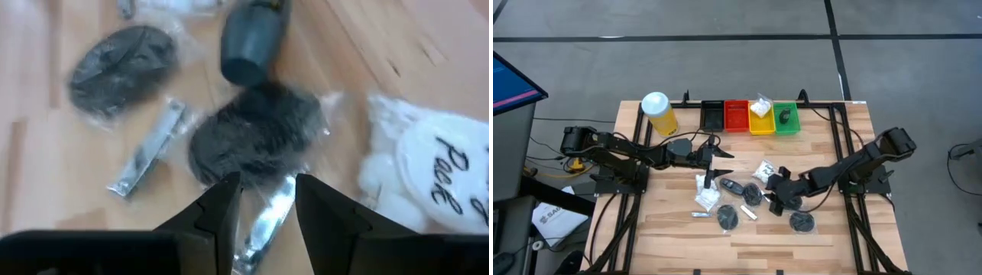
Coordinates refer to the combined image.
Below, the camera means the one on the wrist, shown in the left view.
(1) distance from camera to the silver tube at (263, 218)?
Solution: ~15.4 centimetres
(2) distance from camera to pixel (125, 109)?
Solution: ~20.5 centimetres
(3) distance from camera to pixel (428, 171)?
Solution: ~13.4 centimetres
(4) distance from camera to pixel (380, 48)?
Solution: ~19.5 centimetres
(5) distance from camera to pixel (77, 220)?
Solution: ~17.5 centimetres
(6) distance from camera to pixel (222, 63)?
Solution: ~17.2 centimetres
